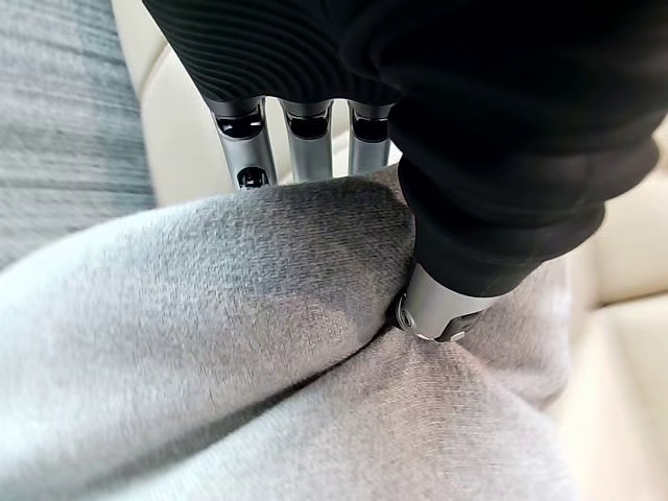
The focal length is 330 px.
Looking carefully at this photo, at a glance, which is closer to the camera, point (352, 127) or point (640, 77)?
point (640, 77)

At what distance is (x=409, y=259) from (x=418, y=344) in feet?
0.089

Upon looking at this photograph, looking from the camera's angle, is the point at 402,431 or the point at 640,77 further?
the point at 402,431

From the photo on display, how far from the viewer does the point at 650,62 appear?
0.037 metres

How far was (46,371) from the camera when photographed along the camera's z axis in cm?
7.6

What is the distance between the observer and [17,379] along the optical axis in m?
0.076

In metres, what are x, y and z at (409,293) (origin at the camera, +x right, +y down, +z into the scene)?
(0.018, 0.007, 0.086)

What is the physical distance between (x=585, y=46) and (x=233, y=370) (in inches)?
3.16

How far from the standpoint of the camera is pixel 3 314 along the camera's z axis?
0.077 meters

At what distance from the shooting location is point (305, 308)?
0.076m

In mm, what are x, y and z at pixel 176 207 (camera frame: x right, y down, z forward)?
(-38, -14, 76)

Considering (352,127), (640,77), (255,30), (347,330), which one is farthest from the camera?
(352,127)

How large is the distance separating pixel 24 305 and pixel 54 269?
11 mm

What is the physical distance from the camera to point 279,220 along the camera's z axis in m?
0.076

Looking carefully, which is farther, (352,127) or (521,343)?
(352,127)

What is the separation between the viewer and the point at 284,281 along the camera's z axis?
7.4 centimetres

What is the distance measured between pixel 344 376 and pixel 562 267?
88 millimetres

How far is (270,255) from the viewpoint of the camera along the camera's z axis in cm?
7.4

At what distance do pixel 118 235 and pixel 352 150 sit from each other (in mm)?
103

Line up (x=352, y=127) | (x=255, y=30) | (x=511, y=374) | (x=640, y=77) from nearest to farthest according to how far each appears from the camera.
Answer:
(x=640, y=77) < (x=255, y=30) < (x=511, y=374) < (x=352, y=127)

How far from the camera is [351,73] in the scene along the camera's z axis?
7.4cm

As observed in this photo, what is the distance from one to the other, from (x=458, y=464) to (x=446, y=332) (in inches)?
1.44

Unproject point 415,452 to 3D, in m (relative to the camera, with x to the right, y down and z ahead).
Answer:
(0.020, 0.049, 0.086)
